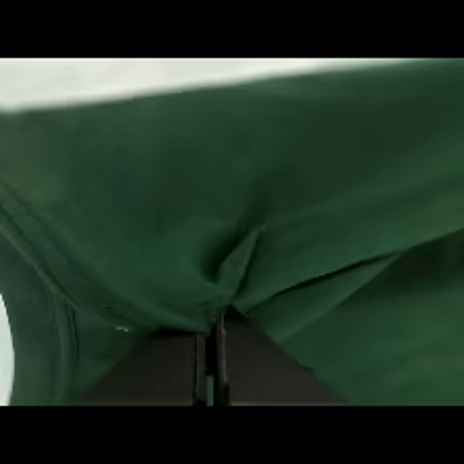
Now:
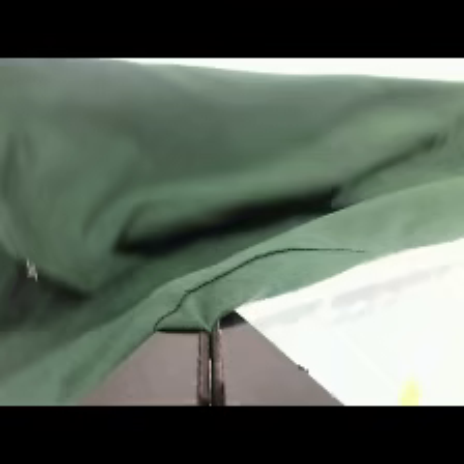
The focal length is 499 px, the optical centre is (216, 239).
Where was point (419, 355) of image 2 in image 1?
out of view
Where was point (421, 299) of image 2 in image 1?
out of view
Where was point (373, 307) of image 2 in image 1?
out of view
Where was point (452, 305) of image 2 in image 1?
out of view
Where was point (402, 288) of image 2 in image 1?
out of view
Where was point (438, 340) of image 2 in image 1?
out of view
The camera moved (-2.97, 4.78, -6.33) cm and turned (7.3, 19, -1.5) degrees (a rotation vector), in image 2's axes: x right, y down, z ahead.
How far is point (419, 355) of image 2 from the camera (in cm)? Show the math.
Same point in image 1: out of view, so can't triangulate
Estimated depth ~ 51.4 cm
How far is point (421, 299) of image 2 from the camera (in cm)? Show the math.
Same point in image 1: out of view, so can't triangulate
Estimated depth ~ 50.4 cm
